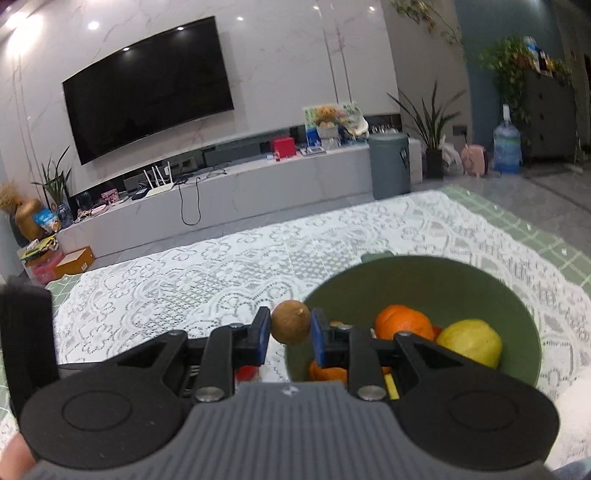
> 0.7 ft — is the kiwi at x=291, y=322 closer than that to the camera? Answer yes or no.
yes
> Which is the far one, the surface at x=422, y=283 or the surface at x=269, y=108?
The farther one is the surface at x=269, y=108.
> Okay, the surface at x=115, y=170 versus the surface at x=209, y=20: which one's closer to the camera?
Pretty sure it's the surface at x=209, y=20.
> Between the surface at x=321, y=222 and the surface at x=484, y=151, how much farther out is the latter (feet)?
About 3.6 ft.
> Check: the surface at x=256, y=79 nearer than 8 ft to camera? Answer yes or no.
yes
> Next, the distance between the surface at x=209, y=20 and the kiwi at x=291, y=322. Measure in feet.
Somewhere around 6.4 ft.
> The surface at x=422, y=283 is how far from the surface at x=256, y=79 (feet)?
Around 5.9 ft.
